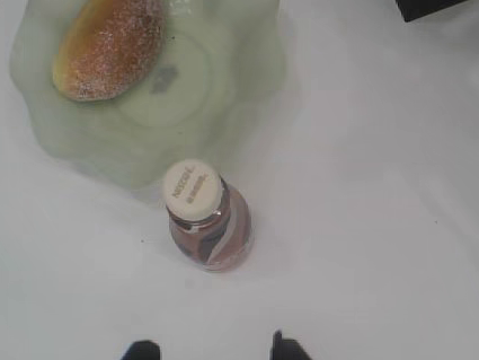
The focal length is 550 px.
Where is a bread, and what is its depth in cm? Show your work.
Pixel: (111, 46)
Edge pixels: (75, 21), (154, 61)
Size in the image = sqrt((154 - 75)^2 + (61 - 21)^2) = 89 px
Physical size ≈ 7.0 cm
Depth = focal length * physical size / size in the image = 550 * 7.0 / 89 = 43.3 cm
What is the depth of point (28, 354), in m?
0.457
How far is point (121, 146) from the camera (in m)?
0.470
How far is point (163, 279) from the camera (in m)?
0.453
